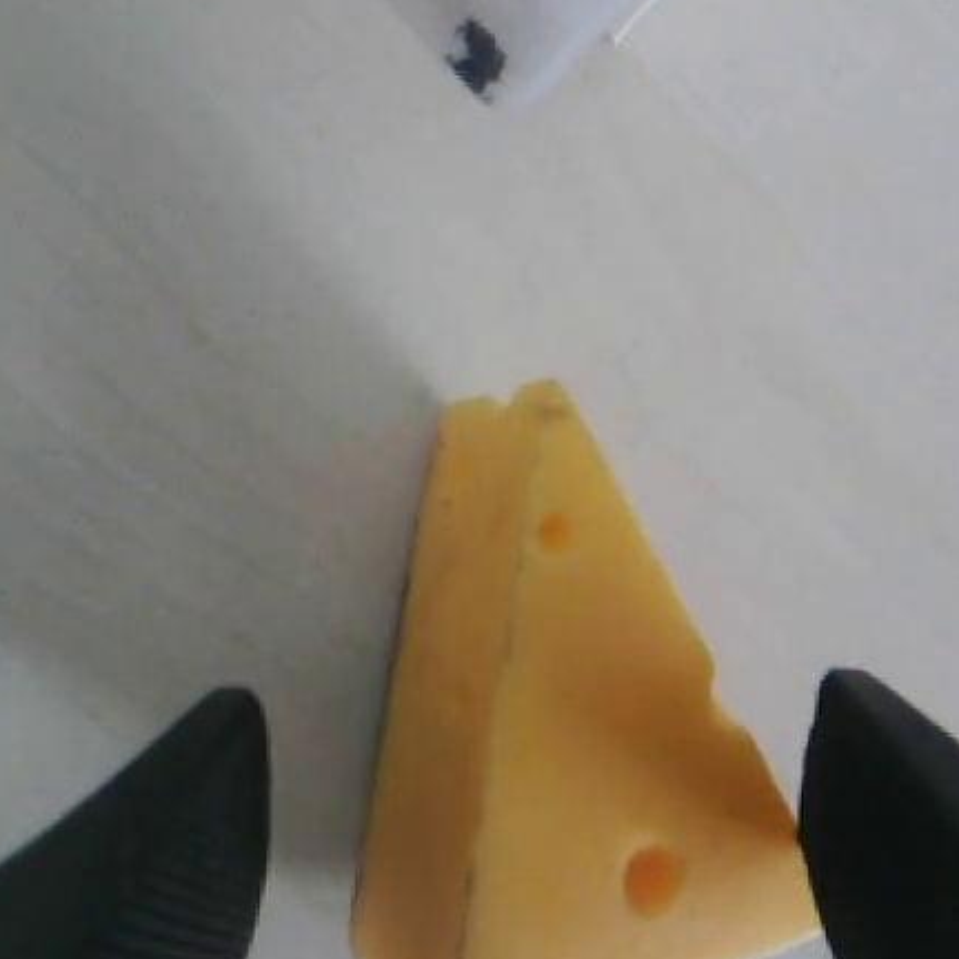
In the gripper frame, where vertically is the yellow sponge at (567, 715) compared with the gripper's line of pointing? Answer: You need 0.010 m up.
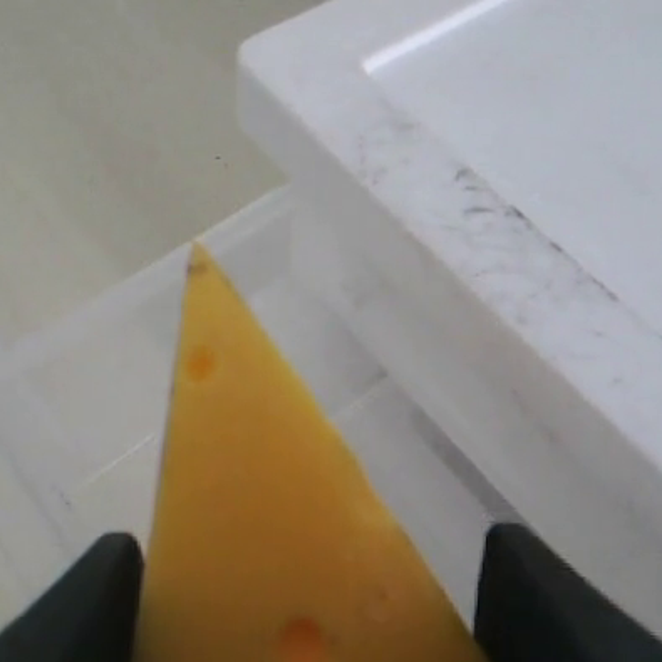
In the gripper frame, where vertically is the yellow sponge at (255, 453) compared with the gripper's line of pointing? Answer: You need 0.019 m up.
